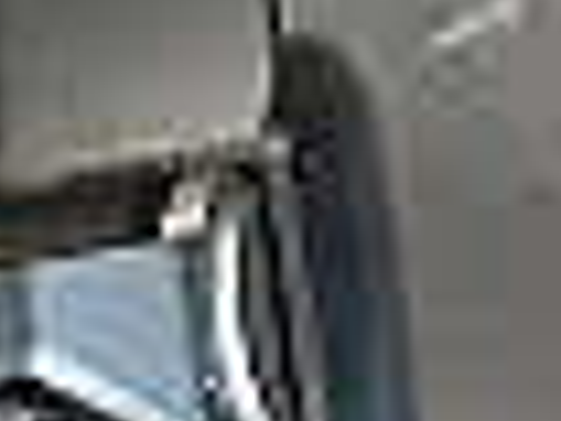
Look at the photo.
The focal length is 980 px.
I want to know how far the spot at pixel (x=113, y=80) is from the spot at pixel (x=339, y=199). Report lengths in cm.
Approximately 16.4 cm.
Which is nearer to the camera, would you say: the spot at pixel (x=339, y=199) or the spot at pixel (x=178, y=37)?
The spot at pixel (x=339, y=199).
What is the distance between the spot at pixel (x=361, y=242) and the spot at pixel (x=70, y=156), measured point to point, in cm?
Approximately 18.1 cm.
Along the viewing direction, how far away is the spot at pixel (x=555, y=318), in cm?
Approximately 37.6 cm.
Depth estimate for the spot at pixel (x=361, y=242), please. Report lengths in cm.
Approximately 39.3 cm.
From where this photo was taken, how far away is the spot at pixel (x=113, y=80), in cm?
Approximately 50.0 cm.
